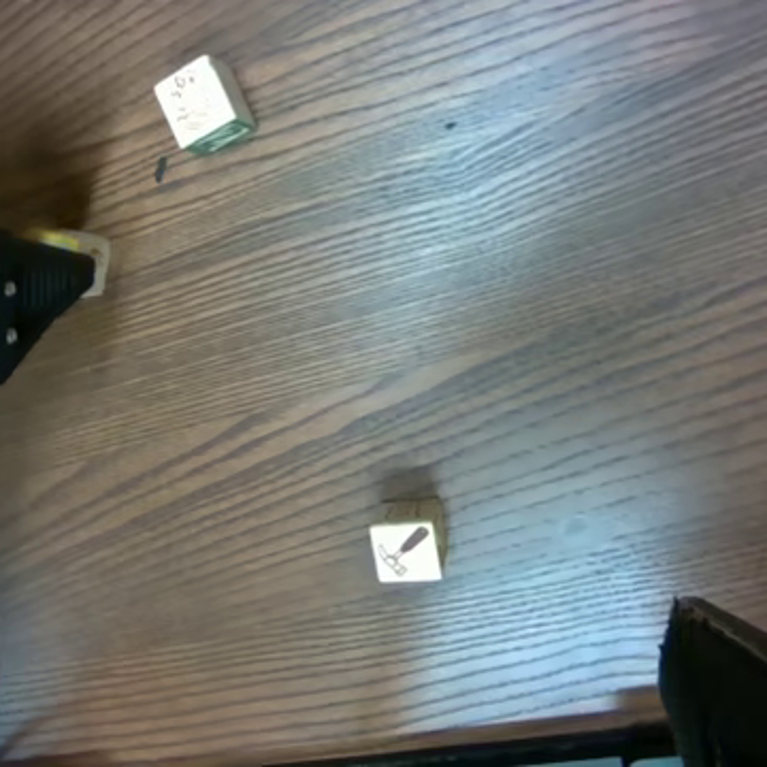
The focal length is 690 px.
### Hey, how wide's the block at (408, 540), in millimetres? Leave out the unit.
35

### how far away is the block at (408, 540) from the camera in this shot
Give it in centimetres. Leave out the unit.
32.3

